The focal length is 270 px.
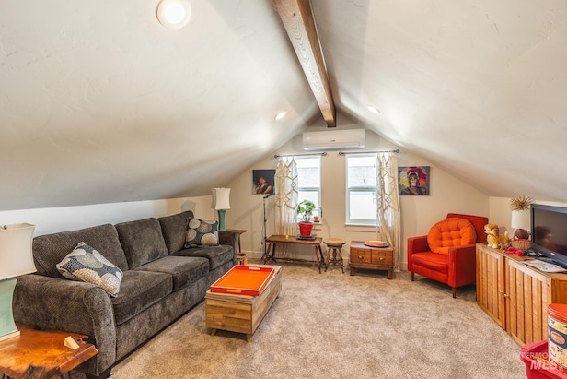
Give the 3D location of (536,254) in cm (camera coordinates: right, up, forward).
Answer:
(227, -59, 237)

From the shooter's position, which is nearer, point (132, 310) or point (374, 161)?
point (132, 310)

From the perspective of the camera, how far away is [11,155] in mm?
1757

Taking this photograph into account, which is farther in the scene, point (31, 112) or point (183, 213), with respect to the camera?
point (183, 213)

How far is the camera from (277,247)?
4809 mm

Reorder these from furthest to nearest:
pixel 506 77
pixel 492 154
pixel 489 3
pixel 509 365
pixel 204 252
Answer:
pixel 204 252 > pixel 492 154 > pixel 509 365 > pixel 506 77 > pixel 489 3

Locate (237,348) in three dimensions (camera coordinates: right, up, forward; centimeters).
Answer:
(-37, -129, 217)

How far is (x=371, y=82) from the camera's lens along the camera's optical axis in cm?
236

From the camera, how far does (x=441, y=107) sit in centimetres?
202

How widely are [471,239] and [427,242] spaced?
1.74ft

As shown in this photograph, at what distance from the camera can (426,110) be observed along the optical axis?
7.31 feet

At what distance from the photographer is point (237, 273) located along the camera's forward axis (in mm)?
2836

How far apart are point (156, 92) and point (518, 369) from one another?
10.7 feet

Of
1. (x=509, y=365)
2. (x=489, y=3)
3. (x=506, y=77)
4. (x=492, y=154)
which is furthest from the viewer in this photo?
(x=492, y=154)

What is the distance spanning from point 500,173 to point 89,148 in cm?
378

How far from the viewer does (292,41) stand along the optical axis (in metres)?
1.87

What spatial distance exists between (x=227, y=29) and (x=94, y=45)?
30.2 inches

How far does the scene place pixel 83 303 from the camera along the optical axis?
1753 mm

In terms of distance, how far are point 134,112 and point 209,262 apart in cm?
188

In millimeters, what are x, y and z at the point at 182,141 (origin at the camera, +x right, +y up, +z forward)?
(-1043, 497, 2750)

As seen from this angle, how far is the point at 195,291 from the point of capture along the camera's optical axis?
2.87 meters

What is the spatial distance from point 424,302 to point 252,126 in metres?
2.89
